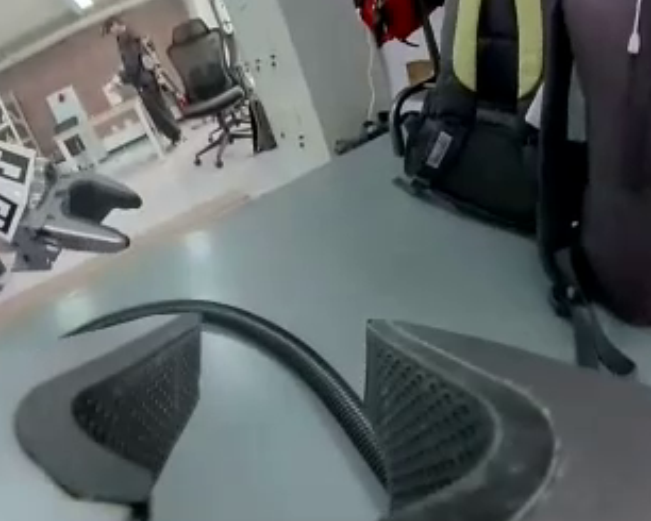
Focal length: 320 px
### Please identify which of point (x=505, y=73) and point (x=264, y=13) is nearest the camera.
Point (x=505, y=73)

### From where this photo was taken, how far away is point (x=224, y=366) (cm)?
49.7 centimetres

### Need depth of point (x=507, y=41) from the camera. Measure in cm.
38.5 centimetres

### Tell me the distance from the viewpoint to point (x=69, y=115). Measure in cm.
386.2 centimetres

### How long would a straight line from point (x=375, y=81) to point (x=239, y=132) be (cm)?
155.0 centimetres

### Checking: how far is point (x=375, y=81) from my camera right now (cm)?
134.6 centimetres

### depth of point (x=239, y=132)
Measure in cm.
251.6 centimetres

